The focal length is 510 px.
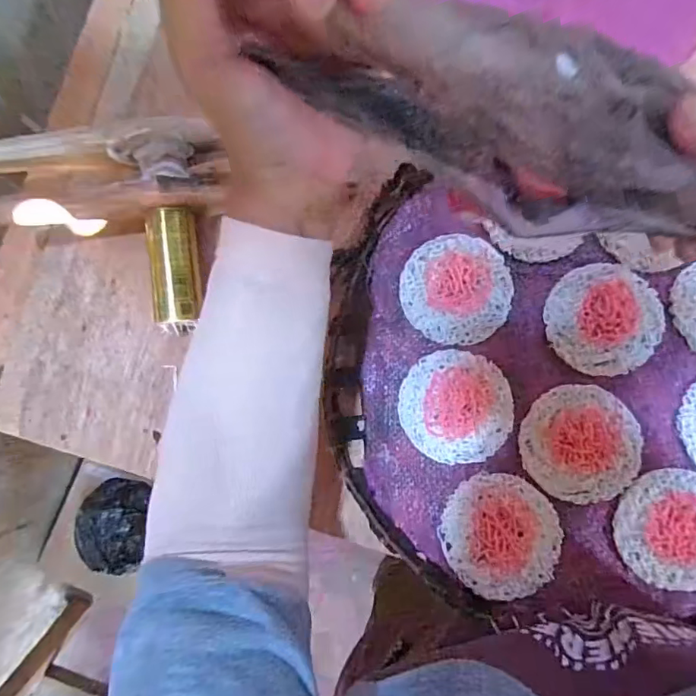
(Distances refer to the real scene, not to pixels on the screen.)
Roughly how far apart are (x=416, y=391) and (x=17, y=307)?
1.047ft

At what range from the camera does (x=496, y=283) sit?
37.8cm

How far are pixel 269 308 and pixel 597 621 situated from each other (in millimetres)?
291

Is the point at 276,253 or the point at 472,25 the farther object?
the point at 276,253

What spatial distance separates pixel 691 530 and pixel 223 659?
31.5 cm

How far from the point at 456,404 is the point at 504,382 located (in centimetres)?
3.8

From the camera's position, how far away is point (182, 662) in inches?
8.38

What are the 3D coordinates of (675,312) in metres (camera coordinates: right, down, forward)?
(0.236, -0.025, 0.370)

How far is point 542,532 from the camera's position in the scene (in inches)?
14.01

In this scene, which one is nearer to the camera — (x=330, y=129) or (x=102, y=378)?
(x=330, y=129)

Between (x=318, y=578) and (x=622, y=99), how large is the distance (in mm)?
688

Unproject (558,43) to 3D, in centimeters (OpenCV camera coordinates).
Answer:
(7.8, -11.2, 19.0)

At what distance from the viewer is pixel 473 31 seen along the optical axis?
0.18 metres

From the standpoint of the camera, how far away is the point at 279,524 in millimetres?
275

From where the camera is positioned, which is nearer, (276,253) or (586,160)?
(586,160)

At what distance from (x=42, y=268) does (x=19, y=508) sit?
2.588 feet

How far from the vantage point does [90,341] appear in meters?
0.40

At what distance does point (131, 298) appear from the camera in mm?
403

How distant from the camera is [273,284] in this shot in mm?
258

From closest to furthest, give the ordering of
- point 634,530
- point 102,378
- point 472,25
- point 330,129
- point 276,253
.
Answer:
1. point 472,25
2. point 330,129
3. point 276,253
4. point 634,530
5. point 102,378

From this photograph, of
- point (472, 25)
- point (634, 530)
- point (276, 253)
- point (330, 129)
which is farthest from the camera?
point (634, 530)

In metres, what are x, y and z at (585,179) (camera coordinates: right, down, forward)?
(0.092, -0.065, 0.198)

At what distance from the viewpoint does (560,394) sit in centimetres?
36.7
